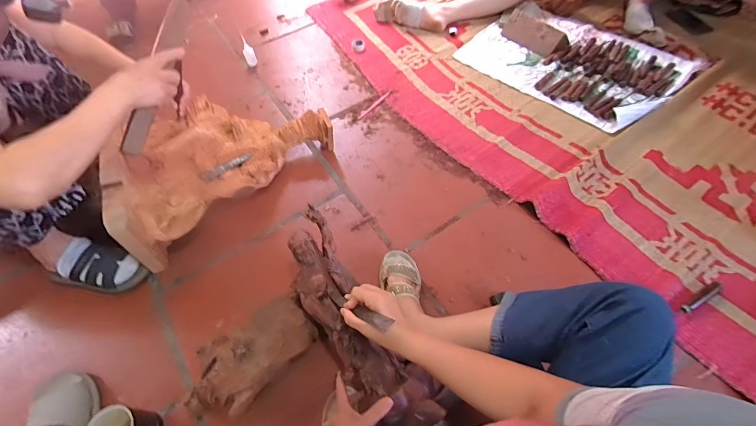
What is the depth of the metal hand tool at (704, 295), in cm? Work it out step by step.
Opposite edges: (682, 311), (720, 283)
Physical span across the view ≈ 9.9 cm
Apparent span = √((720 - 682)² + (311 - 283)²) = 47 px
Focal length ≈ 350 px
Depth = focal length × physical span / apparent span = 350 × 9.9 / 47 = 73.7 cm
